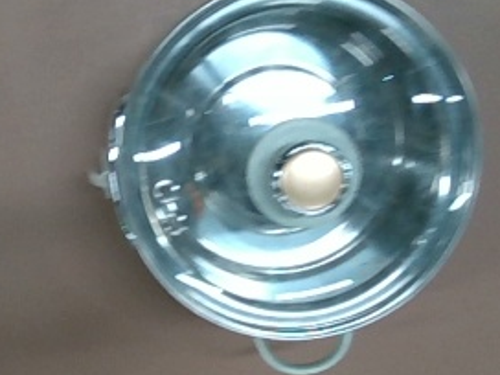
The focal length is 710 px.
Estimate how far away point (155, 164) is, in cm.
52.8
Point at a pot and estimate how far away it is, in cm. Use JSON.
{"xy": [296, 181], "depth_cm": 42.4}
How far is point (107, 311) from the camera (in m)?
0.63
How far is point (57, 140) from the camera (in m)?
0.59
